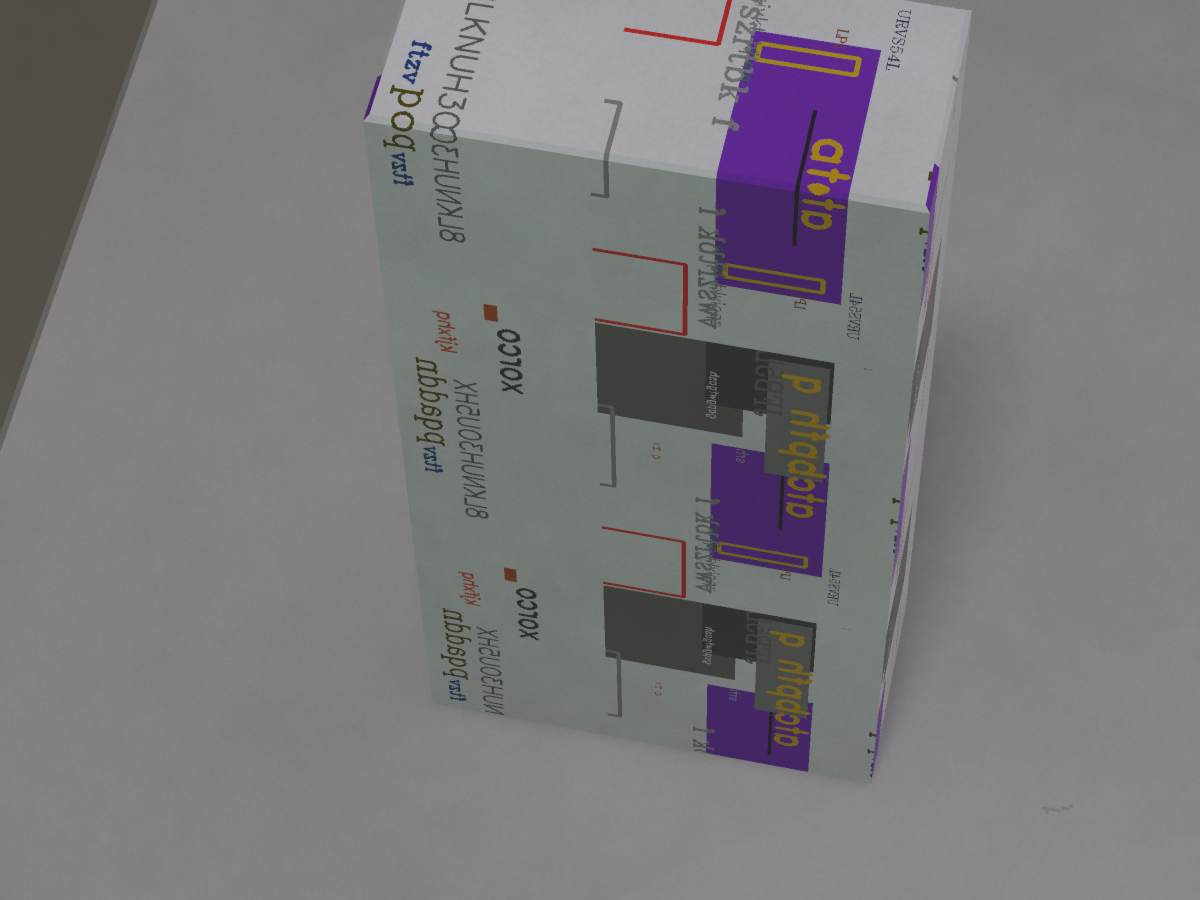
Q: Tell me the distance from the camera to pixel (654,229).
A: Pixel (654,229) sits about 515 mm away.
Q: i need the depth for the box near (667,354)
A: Around 542 mm.
Q: What's the distance to pixel (513,399) from the camera position?
A: Maybe 562 mm.
Q: the depth at pixel (422,259)?
A: Pixel (422,259) sits about 535 mm away.
Q: the depth at pixel (924,398)?
A: I'd estimate 587 mm.
Q: hey which is further back, pixel (417,123) or pixel (143,103)
A: That would be pixel (143,103).
Q: How much is the distance from pixel (513,399) to the box near (667,354)?
A: I'd say 32 mm.
